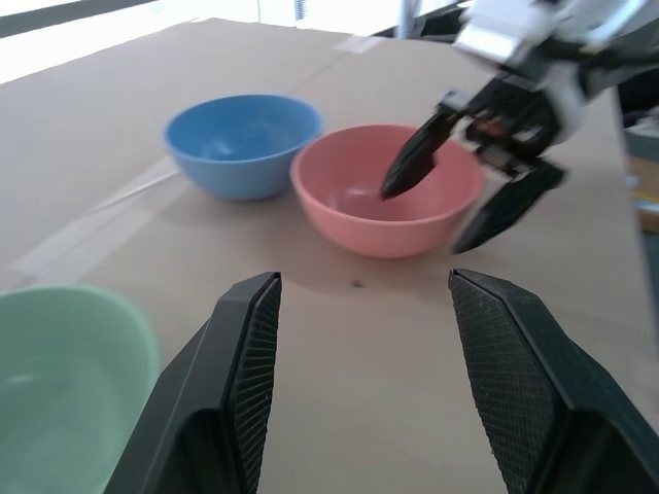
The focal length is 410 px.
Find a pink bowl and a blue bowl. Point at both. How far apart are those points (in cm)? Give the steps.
Pink bowl: pixel (337, 174), depth ≈ 33.9 cm
Blue bowl: pixel (234, 144), depth ≈ 40.5 cm
Offset in the image plane ≈ 11.0 cm
Depth offset = 40.5 − 33.9 = 6.6 cm
Distance = √(offset in the image plane² + depth offset²) = √(11.0² + 6.6²) = 12.8 cm
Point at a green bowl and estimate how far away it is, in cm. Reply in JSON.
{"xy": [78, 419], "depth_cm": 21.3}
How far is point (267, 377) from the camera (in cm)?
7.8
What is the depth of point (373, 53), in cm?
68.6
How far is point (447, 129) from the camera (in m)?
0.29
